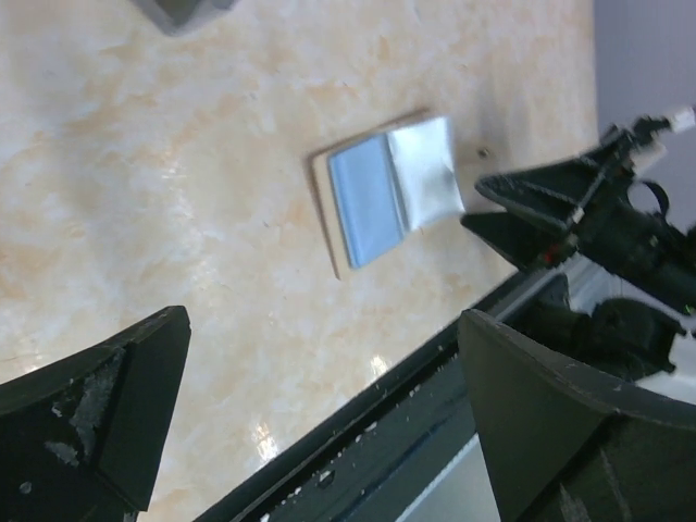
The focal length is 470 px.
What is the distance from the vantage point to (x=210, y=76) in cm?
29.4

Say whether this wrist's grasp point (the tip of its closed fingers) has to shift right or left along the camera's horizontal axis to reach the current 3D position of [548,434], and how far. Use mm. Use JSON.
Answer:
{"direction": "right", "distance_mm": 47}

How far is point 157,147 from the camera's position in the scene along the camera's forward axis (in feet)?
0.907

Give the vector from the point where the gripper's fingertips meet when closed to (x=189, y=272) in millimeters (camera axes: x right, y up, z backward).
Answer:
(-94, 12, -152)

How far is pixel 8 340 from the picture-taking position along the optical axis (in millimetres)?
235

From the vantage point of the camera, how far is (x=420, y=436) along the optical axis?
489mm

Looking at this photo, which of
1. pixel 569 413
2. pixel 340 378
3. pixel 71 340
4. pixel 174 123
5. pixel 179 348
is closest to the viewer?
pixel 569 413

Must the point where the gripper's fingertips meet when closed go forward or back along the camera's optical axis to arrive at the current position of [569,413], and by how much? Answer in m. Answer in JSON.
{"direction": "back", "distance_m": 0.064}

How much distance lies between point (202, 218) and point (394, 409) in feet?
0.889

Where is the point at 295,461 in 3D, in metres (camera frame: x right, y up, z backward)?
(-0.044, -0.165, -0.385)

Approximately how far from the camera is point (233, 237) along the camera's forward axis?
31.9 centimetres

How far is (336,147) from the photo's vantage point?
373 millimetres

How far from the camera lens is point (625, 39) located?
691mm

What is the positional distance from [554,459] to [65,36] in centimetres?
28.5

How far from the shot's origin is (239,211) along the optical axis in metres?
0.320

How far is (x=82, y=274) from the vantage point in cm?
25.6

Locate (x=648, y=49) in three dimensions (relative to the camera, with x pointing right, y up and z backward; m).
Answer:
(0.421, 0.297, -0.679)

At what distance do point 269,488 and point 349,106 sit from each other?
31.2 cm

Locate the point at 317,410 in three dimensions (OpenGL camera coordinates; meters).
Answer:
(-0.026, -0.125, -0.392)

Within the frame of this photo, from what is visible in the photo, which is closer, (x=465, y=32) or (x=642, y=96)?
(x=465, y=32)

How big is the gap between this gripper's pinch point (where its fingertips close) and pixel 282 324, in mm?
214

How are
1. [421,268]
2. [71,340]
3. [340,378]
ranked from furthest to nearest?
[421,268]
[340,378]
[71,340]

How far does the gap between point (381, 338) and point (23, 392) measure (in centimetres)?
37.2

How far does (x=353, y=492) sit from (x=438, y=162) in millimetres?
311

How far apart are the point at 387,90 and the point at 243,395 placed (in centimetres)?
27.5

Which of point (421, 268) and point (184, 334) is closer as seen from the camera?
point (184, 334)

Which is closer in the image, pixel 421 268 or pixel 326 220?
pixel 326 220
